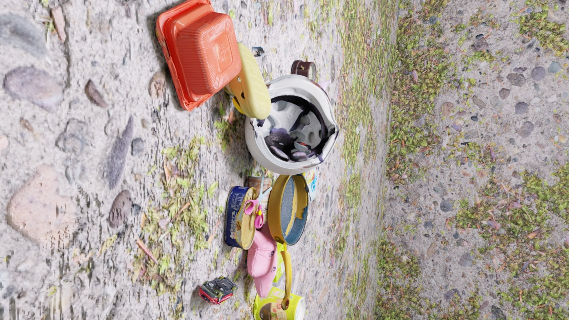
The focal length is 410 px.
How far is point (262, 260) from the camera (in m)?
1.024
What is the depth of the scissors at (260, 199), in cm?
96.5
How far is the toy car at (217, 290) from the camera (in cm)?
89.9
